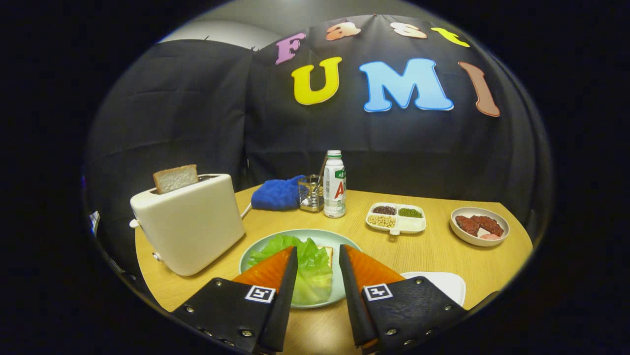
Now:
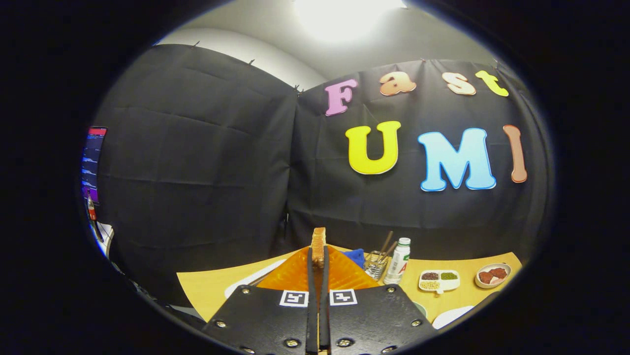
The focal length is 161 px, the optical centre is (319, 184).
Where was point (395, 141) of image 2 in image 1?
[337, 72]
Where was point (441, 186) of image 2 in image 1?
[386, 106]
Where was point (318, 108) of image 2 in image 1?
[269, 60]
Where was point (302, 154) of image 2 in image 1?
[254, 100]
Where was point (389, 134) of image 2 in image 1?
[330, 67]
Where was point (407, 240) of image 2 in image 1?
[336, 151]
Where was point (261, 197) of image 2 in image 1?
[218, 146]
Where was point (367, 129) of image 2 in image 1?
[310, 67]
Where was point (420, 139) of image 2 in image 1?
[361, 68]
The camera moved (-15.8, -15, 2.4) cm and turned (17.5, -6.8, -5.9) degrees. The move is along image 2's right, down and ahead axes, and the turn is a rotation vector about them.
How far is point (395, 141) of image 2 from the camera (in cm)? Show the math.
Match in image 1: (337, 72)
Lens distortion: too large to triangulate
Depth ≈ 69.6 cm
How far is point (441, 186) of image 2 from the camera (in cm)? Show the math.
Match in image 1: (386, 106)
Lens distortion: too large to triangulate
Depth ≈ 52.5 cm
